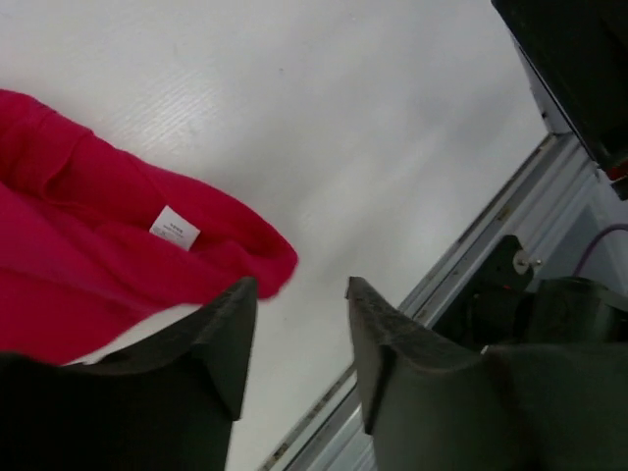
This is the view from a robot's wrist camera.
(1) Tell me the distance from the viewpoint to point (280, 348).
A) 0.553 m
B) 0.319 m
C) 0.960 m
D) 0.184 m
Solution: B
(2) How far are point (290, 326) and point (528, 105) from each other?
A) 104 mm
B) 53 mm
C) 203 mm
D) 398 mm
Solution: D
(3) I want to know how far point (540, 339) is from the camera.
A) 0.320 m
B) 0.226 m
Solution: A
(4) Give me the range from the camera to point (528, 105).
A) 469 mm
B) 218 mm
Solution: A
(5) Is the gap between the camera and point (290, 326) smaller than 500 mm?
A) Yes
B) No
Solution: A
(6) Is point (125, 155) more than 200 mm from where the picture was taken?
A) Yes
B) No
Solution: A
